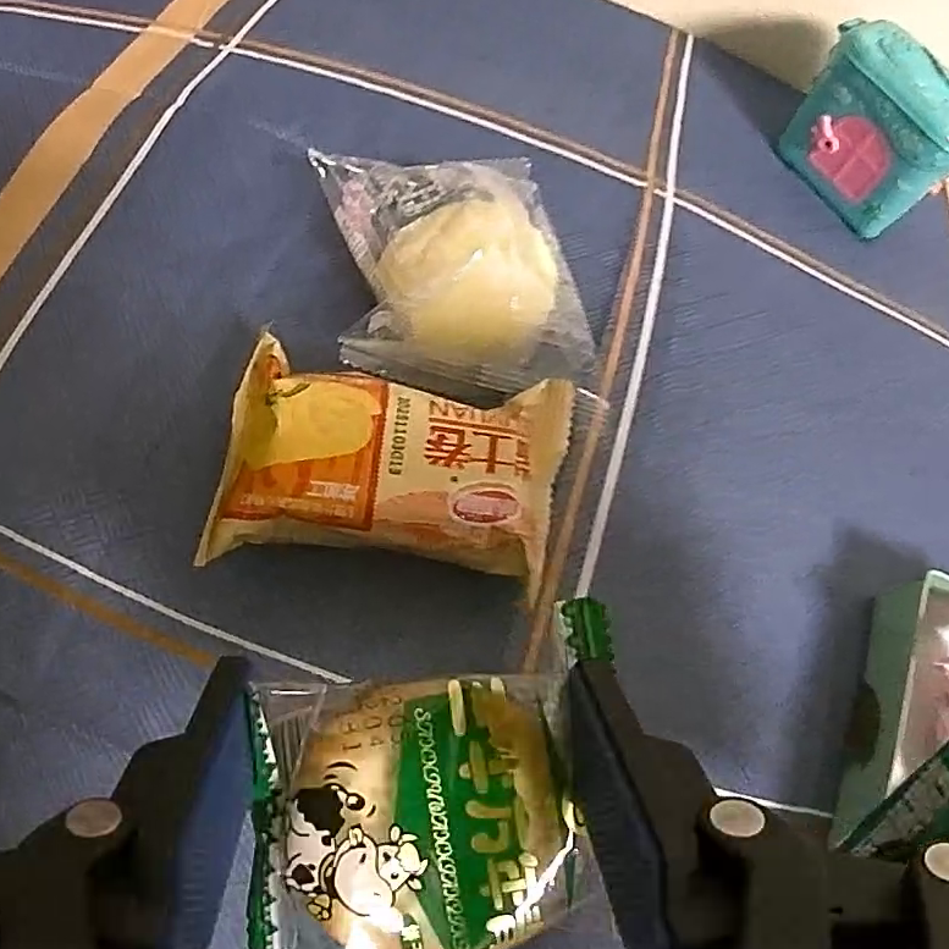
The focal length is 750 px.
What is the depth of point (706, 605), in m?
0.224
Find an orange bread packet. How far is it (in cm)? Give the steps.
Location: (331, 458)
Endpoints: (228, 447), (550, 501)
Size in pixels = sqrt((550 - 228)**2 + (501 - 447)**2) = 326 px
True size ~ 8.5 cm
Distance from the camera = focal length * true size / size in pixels = 750 * 8.5 / 326 = 19.6 cm
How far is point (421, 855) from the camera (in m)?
0.099
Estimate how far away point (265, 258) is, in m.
0.244
